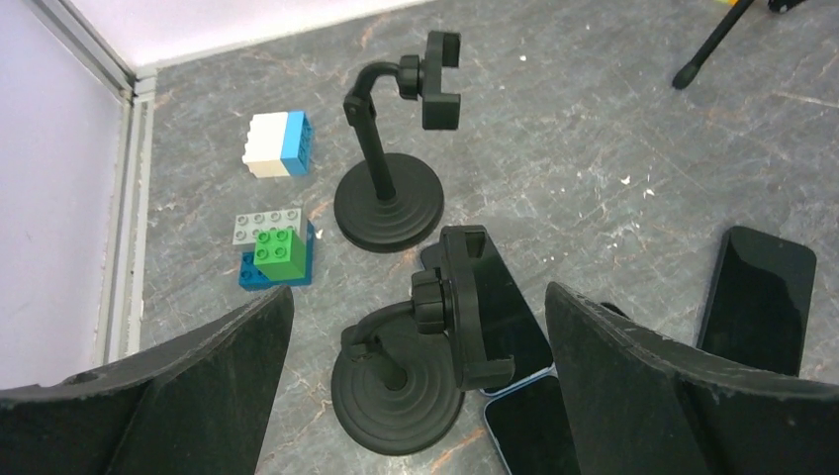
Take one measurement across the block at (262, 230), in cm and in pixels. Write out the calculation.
True size: about 6.6 cm
Edges: (233, 234), (304, 225)
Size in the image = sqrt((304 - 233)^2 + (234 - 225)^2) = 72 px
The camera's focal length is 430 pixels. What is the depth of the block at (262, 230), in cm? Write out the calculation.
Depth = focal length * true size / size in the image = 430 * 6.6 / 72 = 39.4 cm
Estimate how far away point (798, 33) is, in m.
0.502
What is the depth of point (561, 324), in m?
0.129
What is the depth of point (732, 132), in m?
0.447
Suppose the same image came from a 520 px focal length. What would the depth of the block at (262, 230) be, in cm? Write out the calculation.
Depth = focal length * true size / size in the image = 520 * 6.6 / 72 = 47.7 cm
